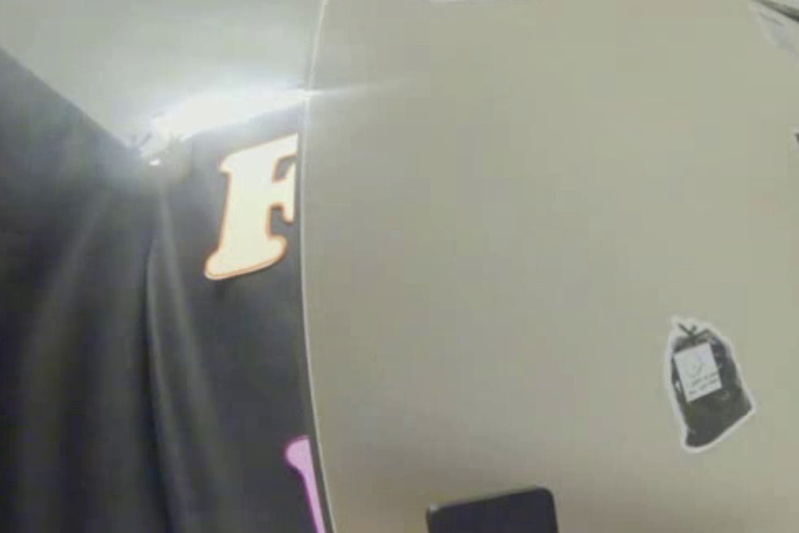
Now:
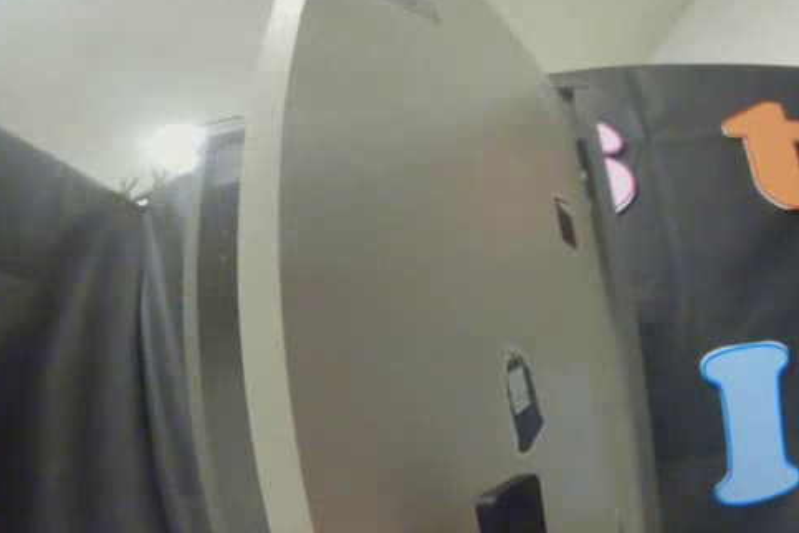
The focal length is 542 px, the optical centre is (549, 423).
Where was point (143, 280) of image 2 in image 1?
[152, 246]
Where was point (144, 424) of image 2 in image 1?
[149, 419]
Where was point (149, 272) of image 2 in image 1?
[161, 236]
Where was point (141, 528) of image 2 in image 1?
out of view
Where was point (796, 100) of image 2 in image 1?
out of view
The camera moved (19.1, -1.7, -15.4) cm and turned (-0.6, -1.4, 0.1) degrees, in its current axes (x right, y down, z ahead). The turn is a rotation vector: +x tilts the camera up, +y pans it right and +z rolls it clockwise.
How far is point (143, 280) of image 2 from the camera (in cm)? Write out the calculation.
Same point in image 1: (152, 246)
Lens distortion: too large to triangulate
Depth by eye: about 93.4 cm
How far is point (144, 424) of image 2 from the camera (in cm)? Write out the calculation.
Same point in image 1: (149, 419)
Lens distortion: too large to triangulate
Depth by eye: about 94.7 cm
